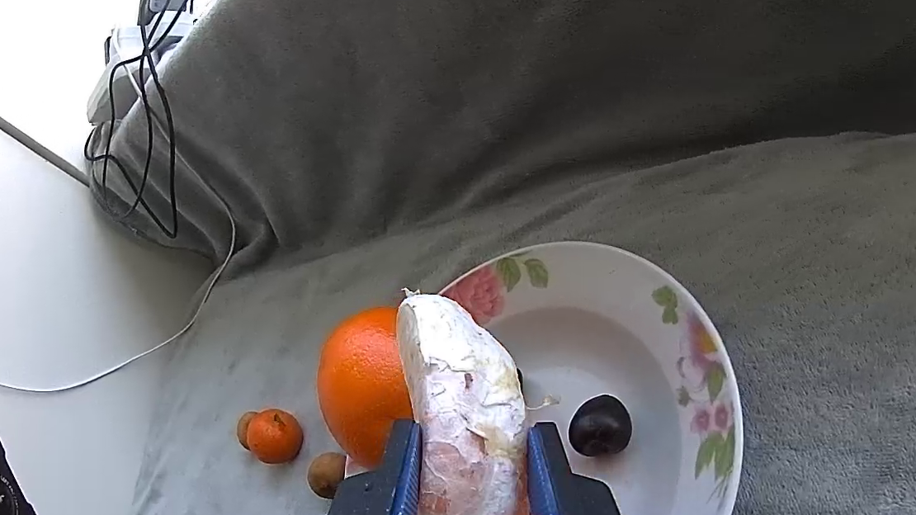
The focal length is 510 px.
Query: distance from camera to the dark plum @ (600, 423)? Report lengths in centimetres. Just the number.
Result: 17.9
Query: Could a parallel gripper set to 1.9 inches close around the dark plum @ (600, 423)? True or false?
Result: True.
